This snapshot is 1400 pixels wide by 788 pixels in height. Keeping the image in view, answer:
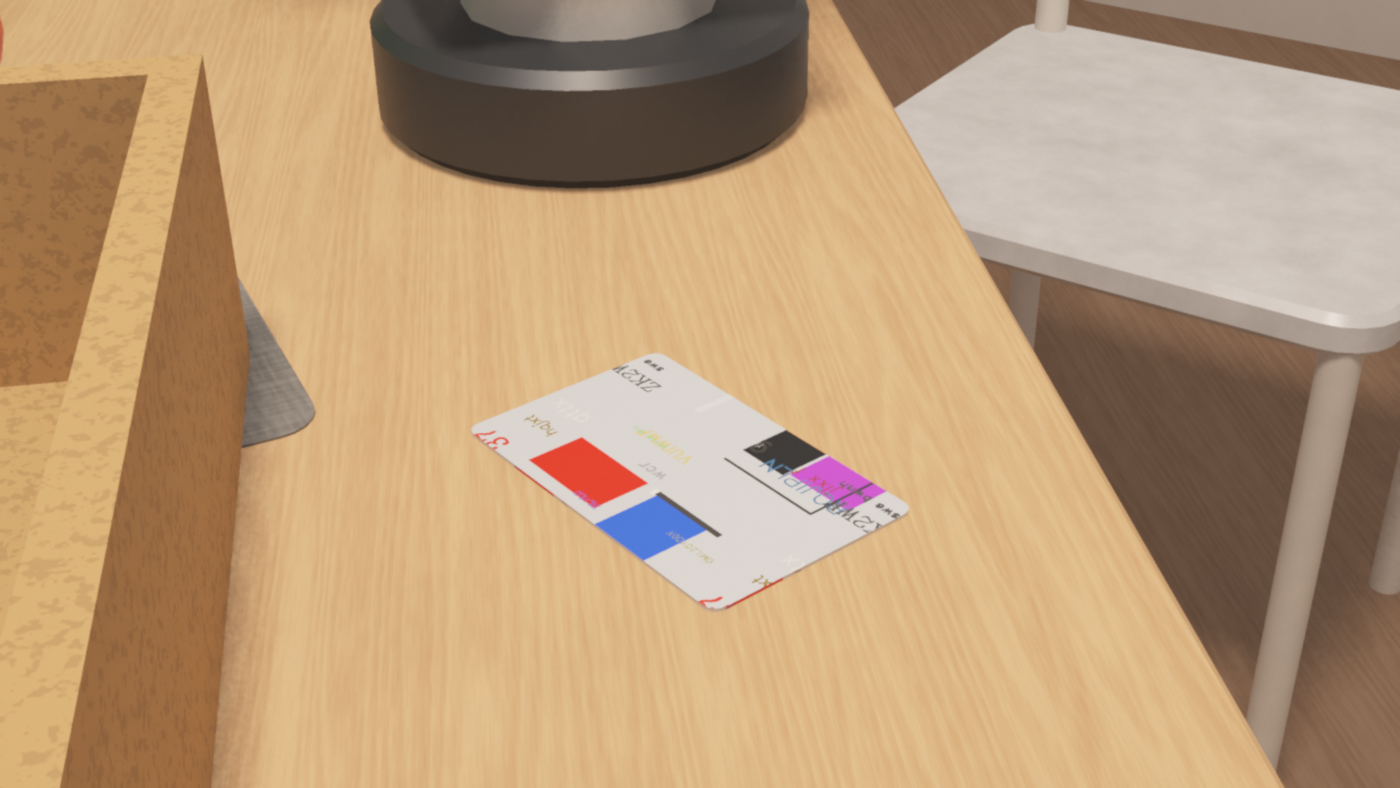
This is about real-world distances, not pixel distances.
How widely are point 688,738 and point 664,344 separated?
5.49 inches

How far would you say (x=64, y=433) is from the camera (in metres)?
0.25

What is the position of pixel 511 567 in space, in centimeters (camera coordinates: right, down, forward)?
(-3.7, 3.4, 35.1)

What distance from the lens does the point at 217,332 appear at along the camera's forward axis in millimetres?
365

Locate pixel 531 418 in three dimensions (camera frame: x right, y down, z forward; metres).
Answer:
(-0.038, 0.005, 0.398)

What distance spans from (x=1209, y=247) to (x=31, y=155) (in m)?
0.96

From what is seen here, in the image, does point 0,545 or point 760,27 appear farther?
point 760,27

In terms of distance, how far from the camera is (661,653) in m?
0.33

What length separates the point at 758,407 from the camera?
403 mm

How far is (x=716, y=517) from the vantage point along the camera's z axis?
36.4 centimetres

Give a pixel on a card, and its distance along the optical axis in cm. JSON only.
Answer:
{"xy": [689, 479], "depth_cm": 37.6}

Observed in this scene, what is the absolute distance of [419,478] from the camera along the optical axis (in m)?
0.38

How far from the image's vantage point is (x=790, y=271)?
46.0cm

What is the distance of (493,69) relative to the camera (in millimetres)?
491

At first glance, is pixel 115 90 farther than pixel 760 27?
No

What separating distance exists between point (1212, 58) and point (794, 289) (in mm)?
1167

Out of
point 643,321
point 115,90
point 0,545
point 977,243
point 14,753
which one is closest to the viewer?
point 14,753

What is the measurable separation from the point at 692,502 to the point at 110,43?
1.136 ft
